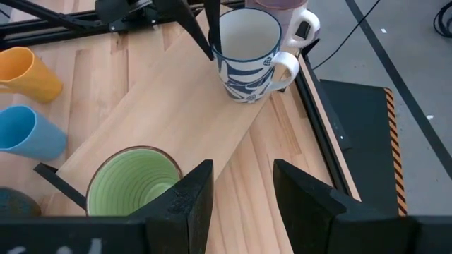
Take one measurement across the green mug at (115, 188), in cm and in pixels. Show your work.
True span ≈ 8.1 cm
Opposite edges: (87, 207), (167, 154)
Span in pixels = √((167 - 87)² + (207 - 154)²) = 96 px
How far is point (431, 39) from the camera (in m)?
1.737
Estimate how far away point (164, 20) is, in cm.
62.4
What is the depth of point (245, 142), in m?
0.488
